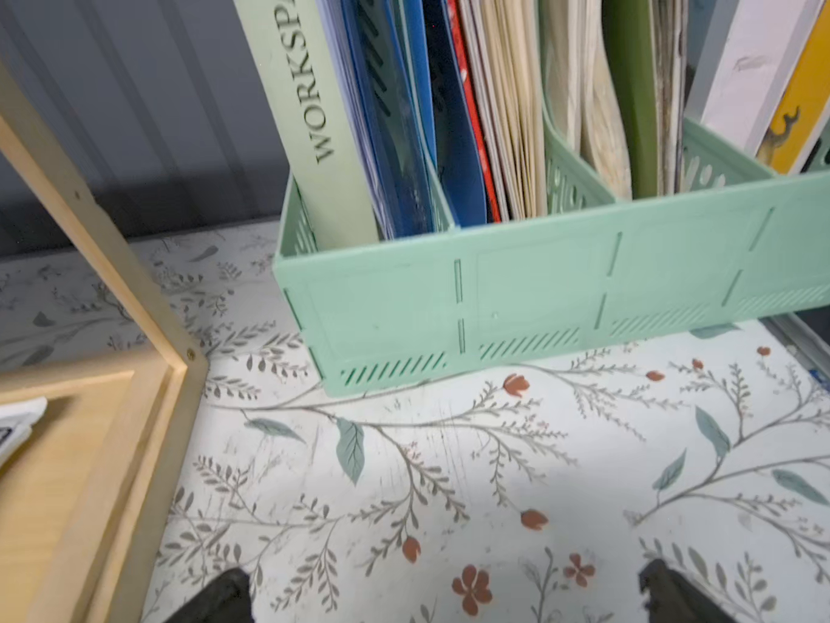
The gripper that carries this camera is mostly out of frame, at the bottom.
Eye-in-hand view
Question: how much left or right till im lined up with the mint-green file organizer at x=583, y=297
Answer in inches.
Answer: 2.9 inches right.

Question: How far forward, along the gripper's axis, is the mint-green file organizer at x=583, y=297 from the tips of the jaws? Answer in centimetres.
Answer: 16.4 centimetres.

